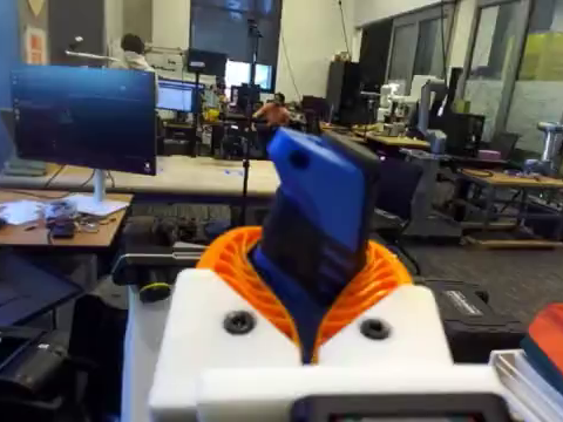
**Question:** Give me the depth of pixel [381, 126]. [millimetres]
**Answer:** Roughly 4368 millimetres.

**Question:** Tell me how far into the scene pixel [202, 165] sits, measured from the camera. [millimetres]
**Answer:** Roughly 2510 millimetres.

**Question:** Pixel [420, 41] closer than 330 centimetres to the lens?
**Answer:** No.

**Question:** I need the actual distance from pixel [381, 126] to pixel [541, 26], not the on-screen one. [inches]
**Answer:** Roughly 98.6 inches.

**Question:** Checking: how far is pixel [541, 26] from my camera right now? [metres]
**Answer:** Roughly 4.930 metres.

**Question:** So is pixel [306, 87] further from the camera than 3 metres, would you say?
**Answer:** Yes.

